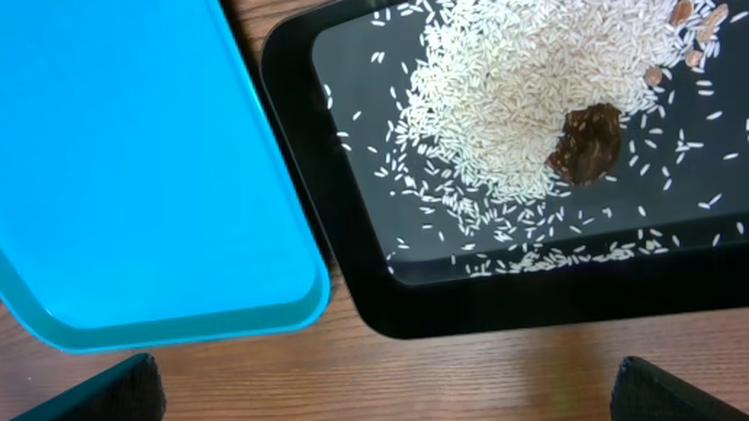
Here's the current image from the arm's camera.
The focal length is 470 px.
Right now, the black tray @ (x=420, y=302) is 20.9 cm from the gripper tips.
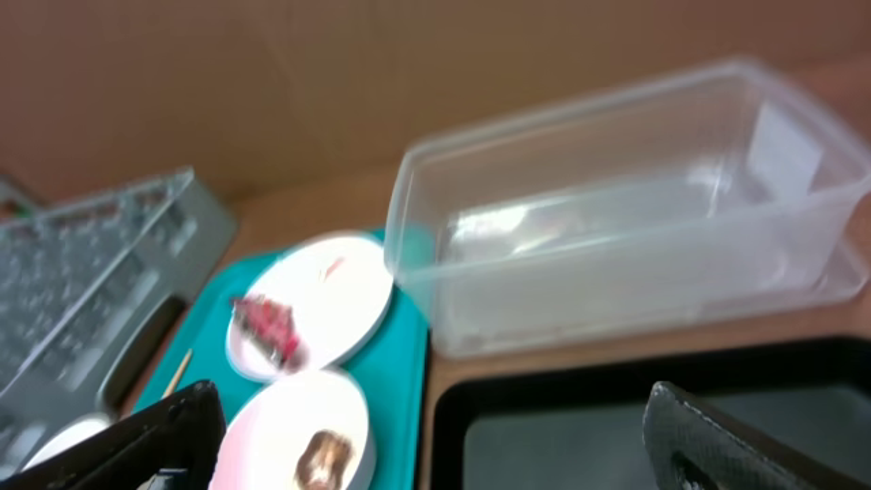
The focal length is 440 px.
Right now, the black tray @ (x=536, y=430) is 24.1 cm from the gripper tips.
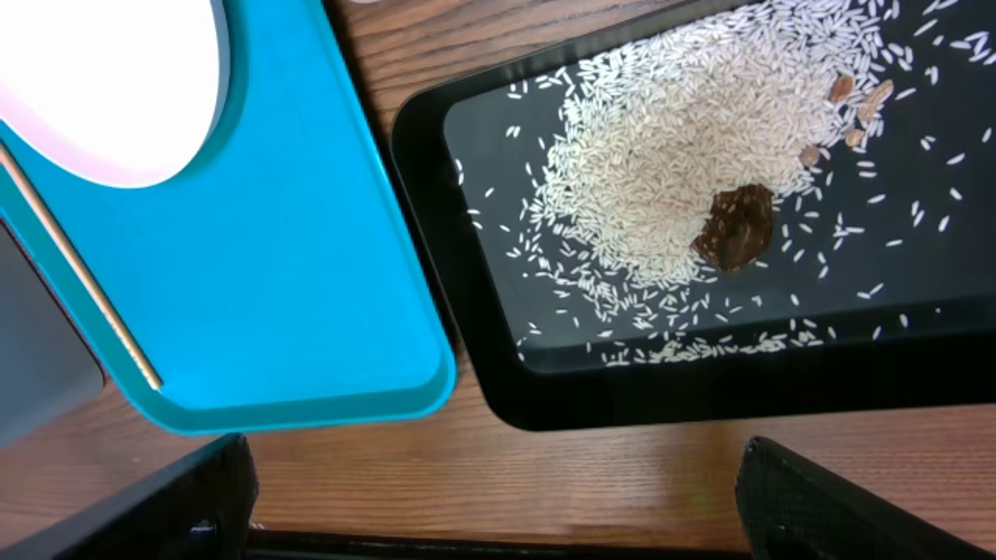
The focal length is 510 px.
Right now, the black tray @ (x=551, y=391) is 21.3 cm from the gripper tips.
